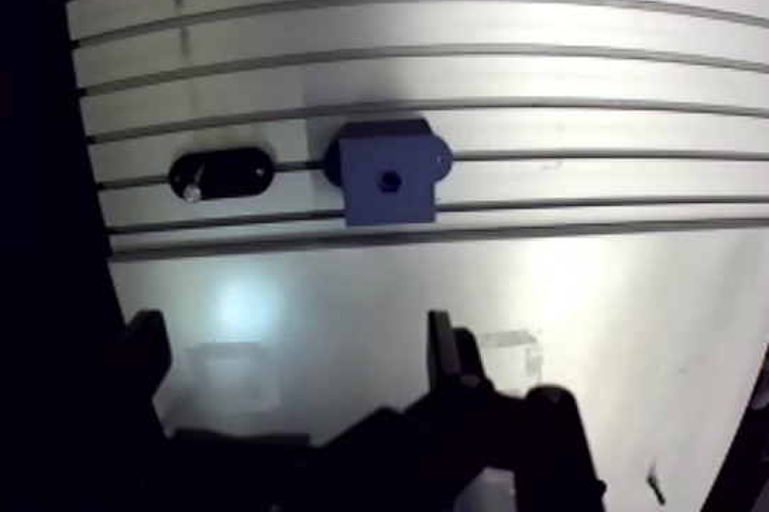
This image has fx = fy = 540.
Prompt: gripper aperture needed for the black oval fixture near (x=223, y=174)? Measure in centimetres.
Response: 4.5 centimetres or so.

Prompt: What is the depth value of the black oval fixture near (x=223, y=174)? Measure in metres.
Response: That's 0.482 metres.

